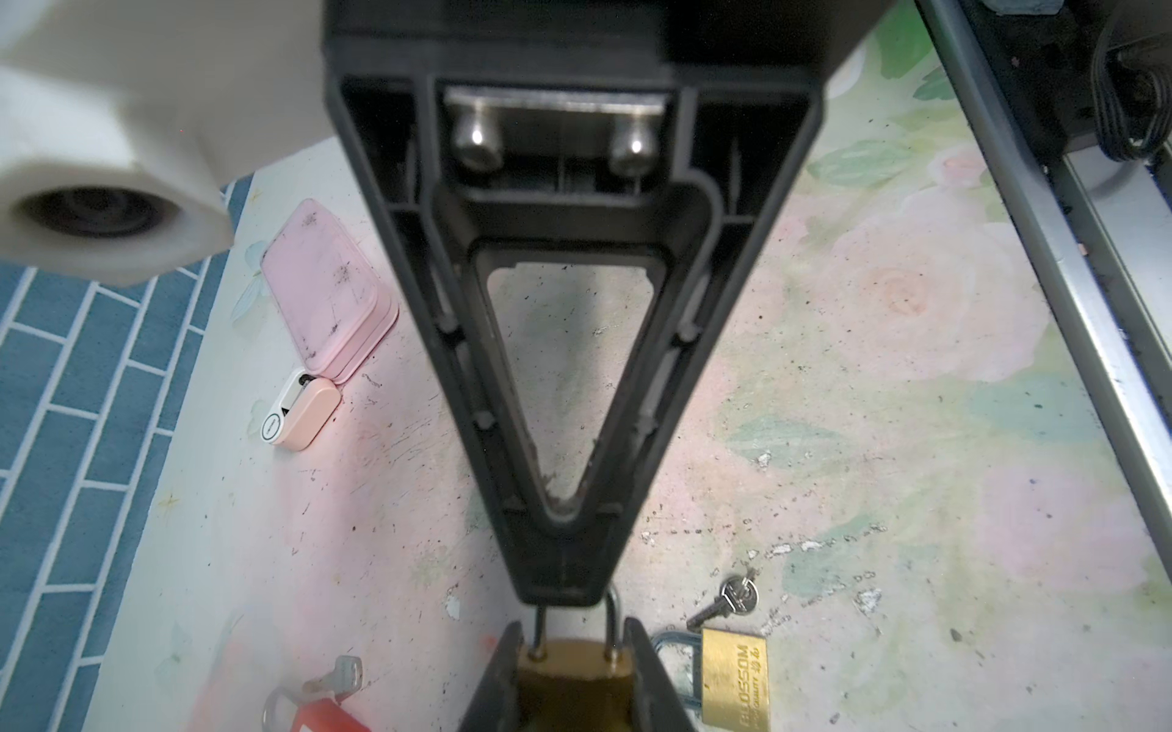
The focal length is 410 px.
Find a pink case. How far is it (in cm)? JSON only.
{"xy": [336, 303], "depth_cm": 34.2}
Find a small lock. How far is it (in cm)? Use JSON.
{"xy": [730, 667], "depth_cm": 17.7}
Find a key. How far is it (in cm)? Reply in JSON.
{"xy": [738, 590], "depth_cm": 19.1}
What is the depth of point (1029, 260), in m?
0.185
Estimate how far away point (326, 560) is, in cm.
30.5
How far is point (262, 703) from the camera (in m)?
0.292
